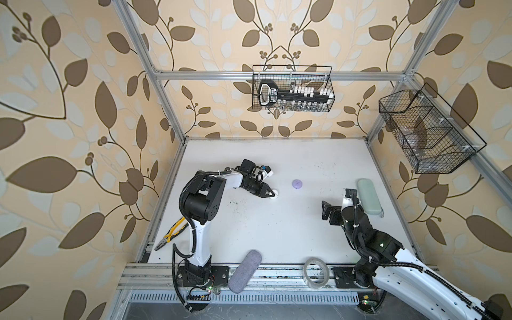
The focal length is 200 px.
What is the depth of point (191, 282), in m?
0.686
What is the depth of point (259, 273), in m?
0.775
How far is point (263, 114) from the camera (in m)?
1.128
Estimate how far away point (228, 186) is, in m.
0.664
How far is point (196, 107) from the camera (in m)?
1.092
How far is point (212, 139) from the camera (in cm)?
122.4
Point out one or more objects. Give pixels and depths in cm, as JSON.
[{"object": "purple earbud charging case", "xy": [297, 184], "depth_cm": 100.0}, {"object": "clear tape roll", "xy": [311, 284], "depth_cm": 70.9}, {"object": "grey fabric glasses case", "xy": [250, 263], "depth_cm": 75.2}]
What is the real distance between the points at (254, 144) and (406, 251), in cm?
88.5
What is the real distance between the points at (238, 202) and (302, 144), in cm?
53.1
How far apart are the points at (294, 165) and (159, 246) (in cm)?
74.5
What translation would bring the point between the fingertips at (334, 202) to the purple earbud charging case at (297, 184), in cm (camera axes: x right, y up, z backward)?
-11.5, 4.6, -20.9
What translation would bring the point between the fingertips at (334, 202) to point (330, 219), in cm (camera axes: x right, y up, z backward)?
-4.7, -4.2, 9.0
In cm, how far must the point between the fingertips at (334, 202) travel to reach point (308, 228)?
18.9
